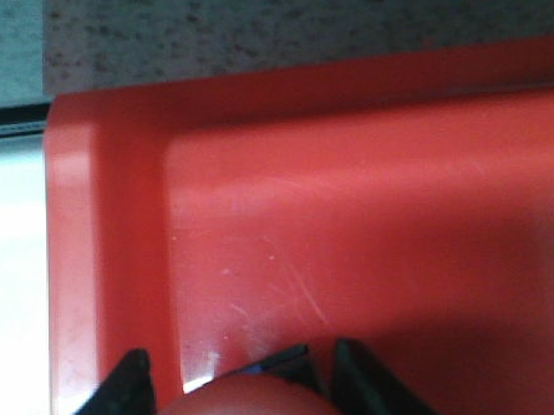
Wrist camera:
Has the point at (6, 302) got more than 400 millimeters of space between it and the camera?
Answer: No
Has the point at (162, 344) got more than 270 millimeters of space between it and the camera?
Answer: No
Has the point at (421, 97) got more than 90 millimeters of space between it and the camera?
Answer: Yes
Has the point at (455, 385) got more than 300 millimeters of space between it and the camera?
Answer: No
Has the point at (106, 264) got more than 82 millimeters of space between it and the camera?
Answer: Yes
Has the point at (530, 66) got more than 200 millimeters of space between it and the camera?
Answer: No
